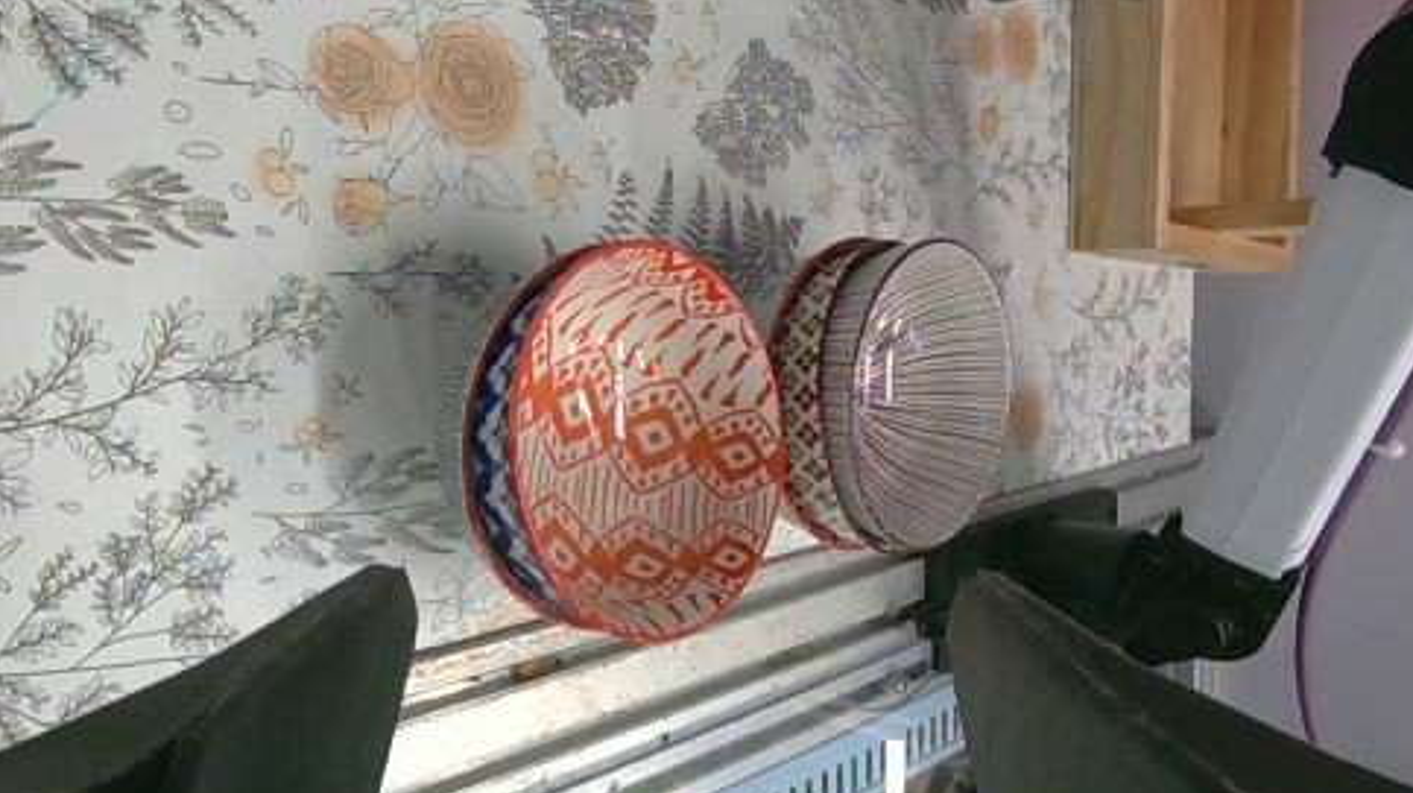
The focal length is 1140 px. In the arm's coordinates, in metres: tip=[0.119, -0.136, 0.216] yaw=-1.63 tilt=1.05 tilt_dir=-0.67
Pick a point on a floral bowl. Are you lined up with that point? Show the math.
Floral bowl: at (797, 340)
Spot straight below the gripper: (119, 450)
Error right in the picture ~ 0.197 m
Error up in the picture ~ 0.029 m
Picture right, in the arm's axes = (cos(yaw), sin(yaw)) = (cos(-1.63), sin(-1.63)) = (-0.059, -0.998)
Picture up, in the arm's axes = (-sin(yaw), cos(yaw)) = (0.998, -0.059)
Move = error right * picture right + error up * picture up = 0.197 * (-0.059, -0.998) + 0.029 * (0.998, -0.059) = (0.017, -0.198) m
New position = tip + move = (0.119, -0.136) + (0.017, -0.198) = (0.136, -0.334) m
Length of the move = sqrt(0.017**2 + (-0.198)**2) = 0.199 m
Lined up (within 0.02 m)? 0.199 >= 0.02, so no
